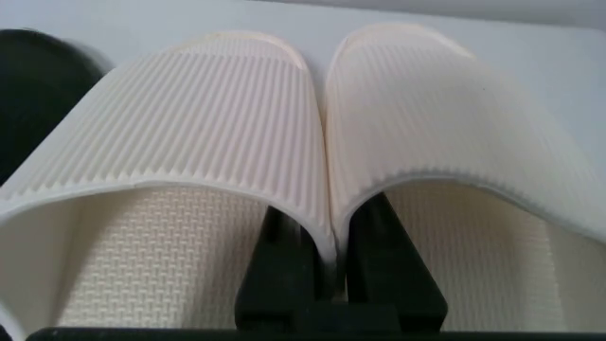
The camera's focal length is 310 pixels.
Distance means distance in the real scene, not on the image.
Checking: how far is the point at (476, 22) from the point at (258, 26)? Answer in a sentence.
The estimated distance from the point at (258, 26) to the point at (476, 22) is 18.2cm.
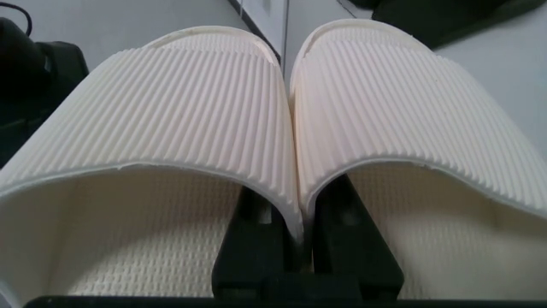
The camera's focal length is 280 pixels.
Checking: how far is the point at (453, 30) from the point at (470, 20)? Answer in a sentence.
The estimated distance from the point at (470, 20) to the point at (453, 30) is 2.4cm.
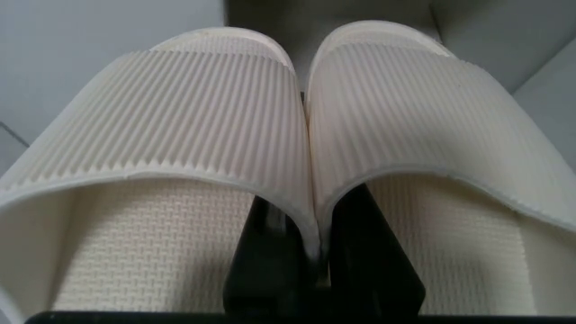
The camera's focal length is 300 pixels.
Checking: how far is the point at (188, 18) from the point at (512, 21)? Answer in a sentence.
The estimated distance from the point at (512, 21) to the point at (188, 18) is 26.5cm.
